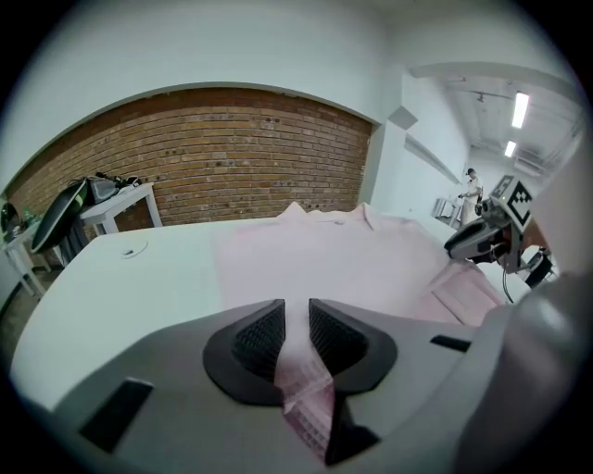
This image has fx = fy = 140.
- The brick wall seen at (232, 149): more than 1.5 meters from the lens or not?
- no
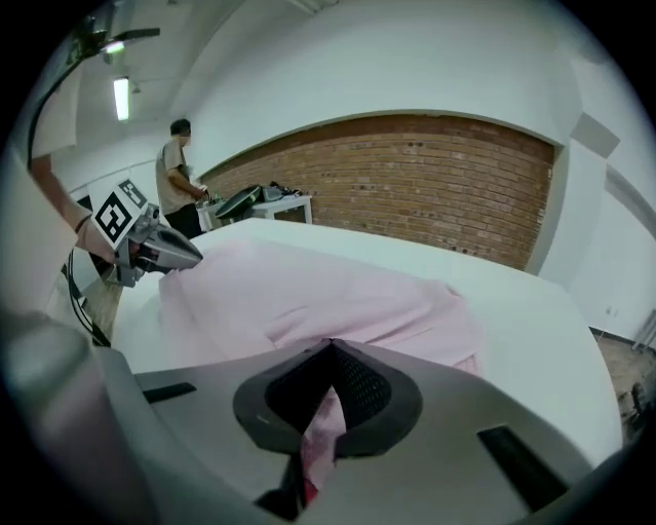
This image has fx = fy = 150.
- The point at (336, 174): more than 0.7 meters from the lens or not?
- yes
